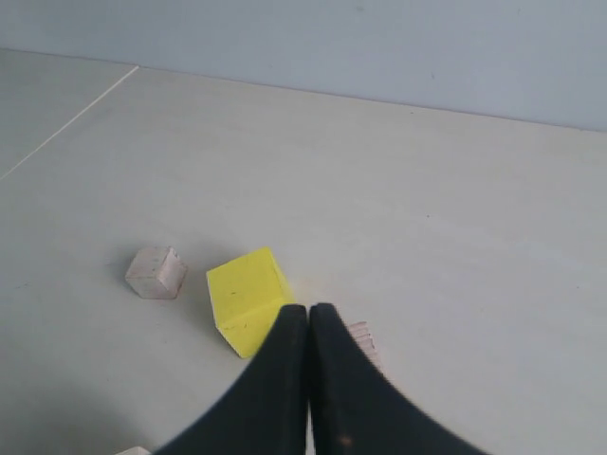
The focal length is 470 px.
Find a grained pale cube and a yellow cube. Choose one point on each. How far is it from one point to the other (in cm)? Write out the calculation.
Grained pale cube: at (156, 270), depth ~ 47.3 cm
Yellow cube: at (249, 289), depth ~ 39.1 cm
Offset across the image ~ 10.3 cm
Depth offset = 47.3 - 39.1 = 8.2 cm
Straight-line distance = sqrt(offset across the image**2 + depth offset**2) = sqrt(10.3**2 + 8.2**2) = 13.2 cm
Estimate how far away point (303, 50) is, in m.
0.649
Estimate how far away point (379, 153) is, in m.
0.561
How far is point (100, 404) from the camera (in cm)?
43.3
